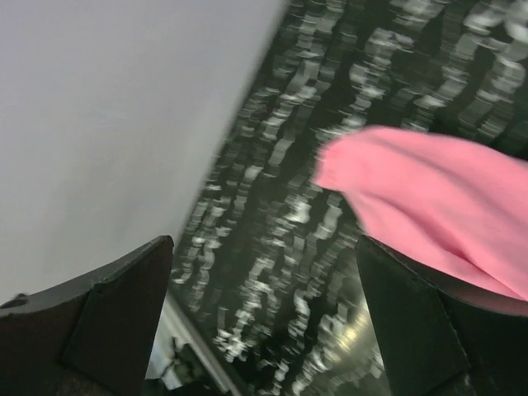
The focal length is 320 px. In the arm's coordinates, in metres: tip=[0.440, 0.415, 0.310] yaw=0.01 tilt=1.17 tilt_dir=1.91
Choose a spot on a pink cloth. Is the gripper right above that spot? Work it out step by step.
Pink cloth: at (442, 198)
Where the gripper would land: (418, 253)
Offset right in the picture ≈ 0.033 m
Offset up in the picture ≈ 0.061 m
Picture right, in the arm's axes = (cos(yaw), sin(yaw)) = (cos(0.01), sin(0.01)) = (1.000, 0.010)
Picture up, in the arm's axes = (-sin(yaw), cos(yaw)) = (-0.010, 1.000)
Move = offset right × picture right + offset up × picture up = 0.033 × (1.000, 0.010) + 0.061 × (-0.010, 1.000) = (0.032, 0.061) m
Goal = tip + move = (0.440, 0.415) + (0.032, 0.061) = (0.472, 0.476) m
Length of the move = √(0.032² + 0.061²) = 0.069 m
Lined up (within 0.02 m)? 0.069 ≥ 0.02, so no
